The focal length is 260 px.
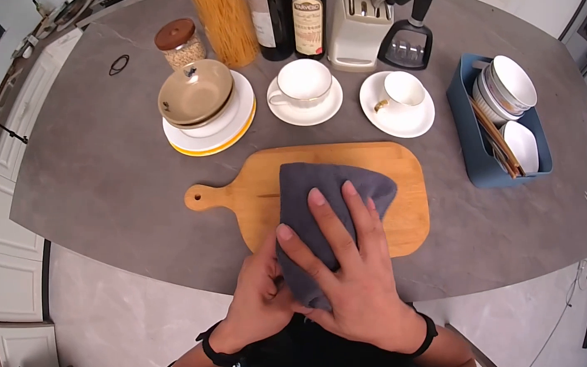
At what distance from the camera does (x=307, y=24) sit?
0.379 m

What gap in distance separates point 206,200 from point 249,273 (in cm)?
19.4

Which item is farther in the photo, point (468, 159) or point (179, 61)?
point (179, 61)

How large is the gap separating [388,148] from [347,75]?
0.170 meters

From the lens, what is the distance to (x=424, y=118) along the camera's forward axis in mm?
405

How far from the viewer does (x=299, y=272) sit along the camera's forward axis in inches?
8.65

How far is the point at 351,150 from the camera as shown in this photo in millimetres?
404

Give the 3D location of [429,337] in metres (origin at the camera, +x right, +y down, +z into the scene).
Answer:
(0.180, 0.204, 0.258)

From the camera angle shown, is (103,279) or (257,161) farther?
(103,279)

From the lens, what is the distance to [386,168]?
1.244ft

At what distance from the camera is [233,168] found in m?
0.414

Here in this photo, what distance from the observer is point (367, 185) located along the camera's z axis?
271 millimetres

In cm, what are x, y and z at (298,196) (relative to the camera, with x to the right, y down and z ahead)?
(0.5, 1.2, 23.7)

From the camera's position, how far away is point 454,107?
1.356 feet

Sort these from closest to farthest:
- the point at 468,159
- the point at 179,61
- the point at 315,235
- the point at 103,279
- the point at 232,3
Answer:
the point at 315,235 → the point at 232,3 → the point at 468,159 → the point at 179,61 → the point at 103,279

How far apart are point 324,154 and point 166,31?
41.3cm

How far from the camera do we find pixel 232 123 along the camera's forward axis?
0.424m

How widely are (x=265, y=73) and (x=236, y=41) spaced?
90 mm

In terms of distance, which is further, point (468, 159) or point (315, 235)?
point (468, 159)

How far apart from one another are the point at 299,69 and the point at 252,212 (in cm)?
24.6

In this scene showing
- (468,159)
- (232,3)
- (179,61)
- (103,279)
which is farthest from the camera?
(103,279)

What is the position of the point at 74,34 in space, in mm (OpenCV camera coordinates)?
(-1418, -953, 980)

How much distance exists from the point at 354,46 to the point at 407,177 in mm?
253
